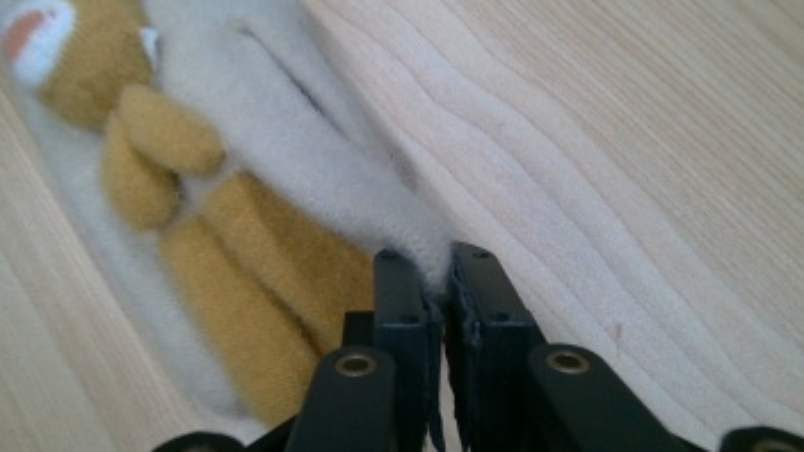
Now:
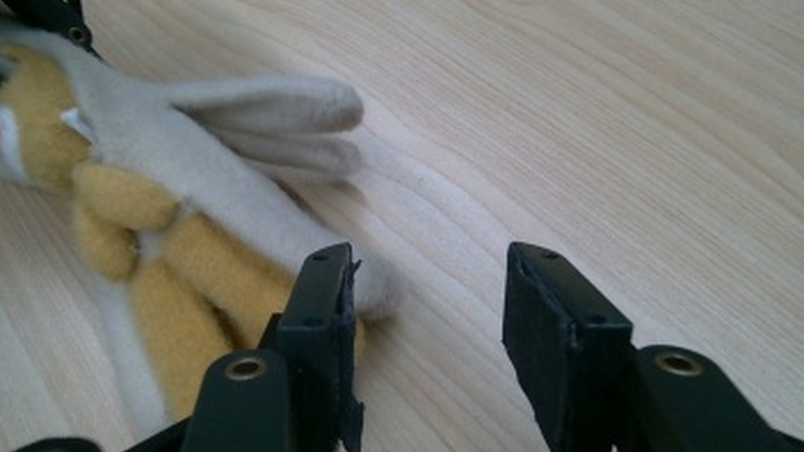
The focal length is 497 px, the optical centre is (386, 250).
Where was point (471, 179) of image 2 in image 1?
[564, 129]
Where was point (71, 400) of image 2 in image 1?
[85, 364]
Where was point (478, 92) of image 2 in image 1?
[581, 11]
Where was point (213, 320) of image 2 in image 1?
[252, 298]
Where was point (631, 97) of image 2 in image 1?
[776, 33]
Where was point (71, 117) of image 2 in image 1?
moved
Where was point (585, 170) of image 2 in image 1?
[705, 128]
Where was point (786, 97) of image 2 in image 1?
out of view
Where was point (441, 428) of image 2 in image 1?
hidden
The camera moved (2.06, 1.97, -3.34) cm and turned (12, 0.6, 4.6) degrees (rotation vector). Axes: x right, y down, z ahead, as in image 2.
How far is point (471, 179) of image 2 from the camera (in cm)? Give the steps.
Same point in image 1: (564, 129)
Lens distortion: small
With the camera's turn undone = (564, 129) rotated by (-12, -0.6, -4.6) degrees = (547, 222)
Parallax in x = 547 - 471 = 76 px
Pixels from centre = 547 - 386 = 161 px
Depth = (focal length * move right - pixels from centre * move ahead) / parallax = (497 * 2.06 - 161 * (-3.34)) / 76 = (1023.82 - (-537.74)) / 76 = 1561.56 / 76 = 20.5 cm
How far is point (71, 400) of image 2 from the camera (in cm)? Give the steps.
Same point in image 1: (85, 364)
Lens distortion: small
With the camera's turn undone = (85, 364) rotated by (-12, -0.6, -4.6) degrees = (69, 509)
Parallax in y = 509 - 400 = 109 px
Pixels from centre = 509 - 250 = 259 px
Depth = (focal length * move down - pixels from centre * move ahead) / parallax = (497 * 1.97 - 259 * (-3.34)) / 109 = (979.09 - (-865.06)) / 109 = 1844.15 / 109 = 16.9 cm
